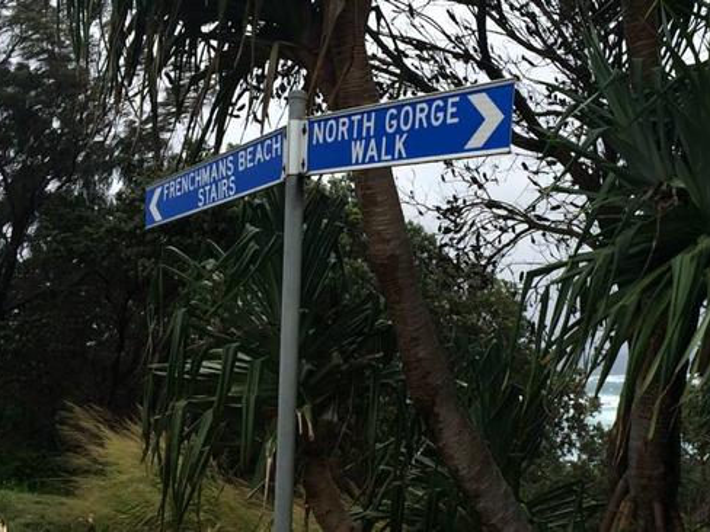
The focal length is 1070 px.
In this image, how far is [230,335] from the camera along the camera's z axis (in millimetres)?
5967

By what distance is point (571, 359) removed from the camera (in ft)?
13.9

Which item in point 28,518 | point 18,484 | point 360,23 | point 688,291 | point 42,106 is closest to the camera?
point 688,291

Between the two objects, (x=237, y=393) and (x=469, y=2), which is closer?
(x=237, y=393)

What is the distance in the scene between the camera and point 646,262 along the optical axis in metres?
4.17

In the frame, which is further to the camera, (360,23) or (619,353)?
(360,23)

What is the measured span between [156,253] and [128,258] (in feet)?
4.33

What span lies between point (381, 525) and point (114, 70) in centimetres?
329

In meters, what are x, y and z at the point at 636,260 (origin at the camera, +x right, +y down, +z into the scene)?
(1.17, -0.02, 4.40)

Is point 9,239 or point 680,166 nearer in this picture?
point 680,166

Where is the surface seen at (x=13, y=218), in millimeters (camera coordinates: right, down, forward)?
(-7770, -1078, 24677)

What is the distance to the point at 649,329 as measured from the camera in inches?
155

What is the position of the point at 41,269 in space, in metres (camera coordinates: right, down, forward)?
(-6.99, 0.08, 24.15)

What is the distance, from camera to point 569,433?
1768 centimetres

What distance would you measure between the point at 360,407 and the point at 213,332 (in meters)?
0.93

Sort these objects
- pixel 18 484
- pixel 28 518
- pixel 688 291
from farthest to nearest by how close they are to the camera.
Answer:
pixel 18 484, pixel 28 518, pixel 688 291

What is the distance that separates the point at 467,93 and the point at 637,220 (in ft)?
5.24

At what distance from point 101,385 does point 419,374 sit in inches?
754

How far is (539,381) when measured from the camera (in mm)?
4913

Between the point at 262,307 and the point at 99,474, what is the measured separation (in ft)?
13.4

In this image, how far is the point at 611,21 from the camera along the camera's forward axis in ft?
27.4

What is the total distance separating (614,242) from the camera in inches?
164

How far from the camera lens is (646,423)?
20.7ft
